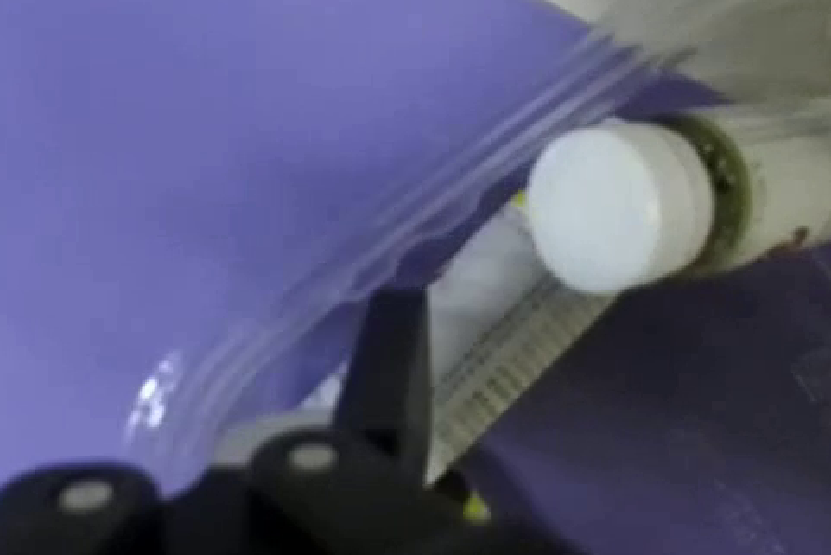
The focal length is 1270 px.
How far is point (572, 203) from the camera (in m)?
0.162
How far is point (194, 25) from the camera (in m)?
0.207
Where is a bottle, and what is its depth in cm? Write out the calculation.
Location: (681, 196)
Edge pixels: (708, 110), (739, 266)
Size in the image = sqrt((739 - 708)**2 + (266 - 110)**2) = 159 px
Physical size ~ 2.1 cm
Depth = focal length * physical size / size in the image = 1270 * 2.1 / 159 = 16.8 cm
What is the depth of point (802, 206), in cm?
18.0
